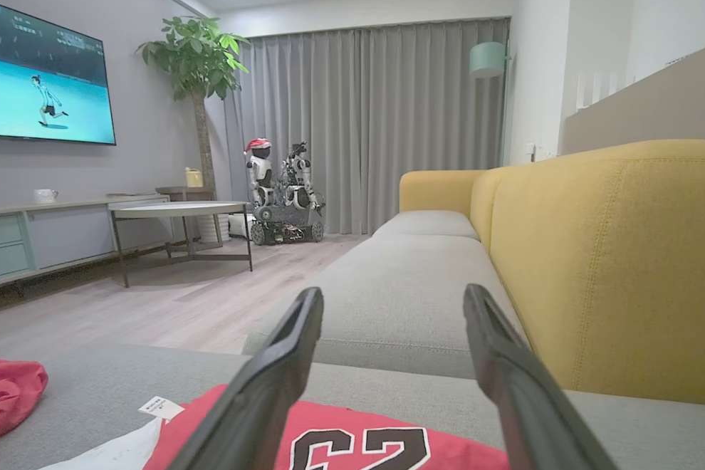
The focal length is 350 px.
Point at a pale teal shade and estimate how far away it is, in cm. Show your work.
Location: (488, 53)
Endpoints: (470, 60), (505, 60)
Span in the image = 505 − 470 = 35 px
Physical span ≈ 28.2 cm
Depth = focal length × physical span / span in the image = 350 × 28.2 / 35 = 282.0 cm
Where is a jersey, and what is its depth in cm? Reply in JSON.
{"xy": [351, 453], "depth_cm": 22.2}
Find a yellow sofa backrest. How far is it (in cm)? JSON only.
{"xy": [649, 246], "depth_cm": 46.2}
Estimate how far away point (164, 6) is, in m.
2.947
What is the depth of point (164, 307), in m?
1.723
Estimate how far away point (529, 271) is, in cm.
76.7
